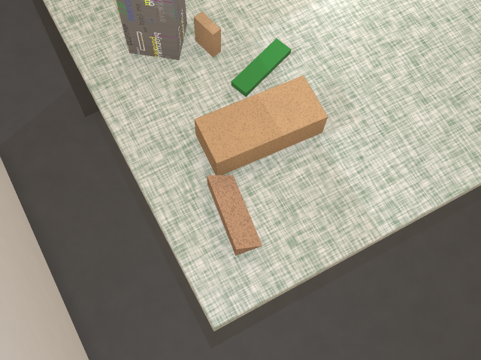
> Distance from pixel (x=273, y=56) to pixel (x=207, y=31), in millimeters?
Approximately 122 mm.
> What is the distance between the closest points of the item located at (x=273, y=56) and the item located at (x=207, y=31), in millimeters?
Approximately 57 mm.
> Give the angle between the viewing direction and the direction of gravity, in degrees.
Approximately 22°.
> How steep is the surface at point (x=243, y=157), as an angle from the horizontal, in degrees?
Approximately 90°.
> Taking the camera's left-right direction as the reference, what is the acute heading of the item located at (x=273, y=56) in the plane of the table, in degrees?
Approximately 49°.
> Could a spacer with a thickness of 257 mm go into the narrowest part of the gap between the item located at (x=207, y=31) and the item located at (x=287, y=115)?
Nope.
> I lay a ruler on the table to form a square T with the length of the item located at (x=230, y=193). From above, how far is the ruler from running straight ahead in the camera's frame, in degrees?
Approximately 69°.
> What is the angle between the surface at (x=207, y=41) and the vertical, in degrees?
Approximately 0°.
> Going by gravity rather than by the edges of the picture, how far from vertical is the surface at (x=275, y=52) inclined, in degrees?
Approximately 90°.
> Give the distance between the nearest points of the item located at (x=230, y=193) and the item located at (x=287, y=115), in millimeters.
Approximately 5 mm.
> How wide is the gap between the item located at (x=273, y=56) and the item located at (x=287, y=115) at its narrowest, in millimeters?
Approximately 30 mm.
